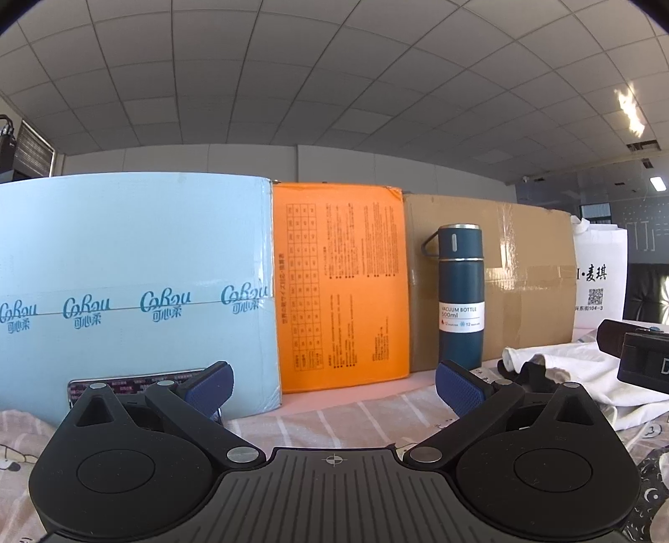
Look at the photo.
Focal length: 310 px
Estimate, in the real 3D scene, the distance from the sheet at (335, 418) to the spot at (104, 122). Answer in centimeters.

roughly 381.7 cm

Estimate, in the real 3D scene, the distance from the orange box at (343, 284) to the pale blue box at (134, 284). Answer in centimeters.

roughly 26.3 cm

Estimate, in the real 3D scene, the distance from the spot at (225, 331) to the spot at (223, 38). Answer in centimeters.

roughly 242.8 cm

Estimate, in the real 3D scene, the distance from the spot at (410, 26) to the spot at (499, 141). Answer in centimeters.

roughly 258.6 cm

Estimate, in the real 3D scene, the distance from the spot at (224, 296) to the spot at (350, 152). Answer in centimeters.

roughly 432.6 cm

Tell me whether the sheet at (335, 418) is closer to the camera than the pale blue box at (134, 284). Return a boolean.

False

